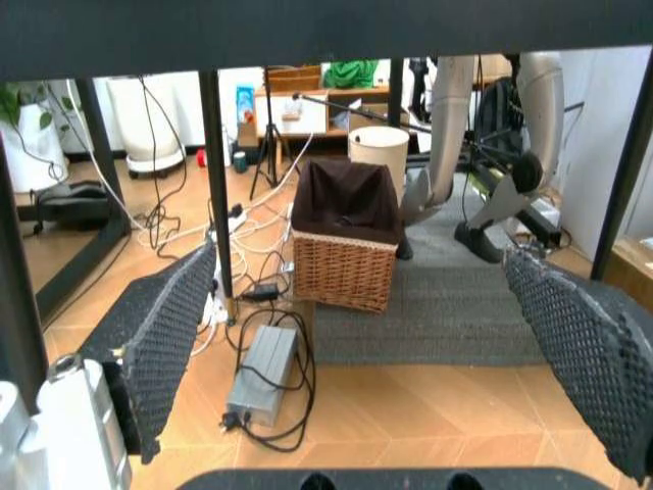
1. As seen in the photo, which lies farther from the camera: pixel column 337, row 349 or pixel column 503, row 104?
Looks like pixel column 503, row 104.
2. What is the depth value of pixel column 566, row 195?
The camera is 158 cm from pixel column 566, row 195.
3. Check: pixel column 110, row 208 nearer than 100 cm to camera? (Y/N)
N
4. How far from the camera would you say pixel column 493, row 147 is?
Pixel column 493, row 147 sits about 188 cm away.
5. How far away from the viewer does pixel column 128, row 117 sit?
Depth: 207 cm.
6. How far does the camera sit from pixel column 36, row 373?
Roughly 32 cm.
7. Tell me how far it is between pixel column 337, row 349 and pixel column 566, row 195.
roughly 133 cm
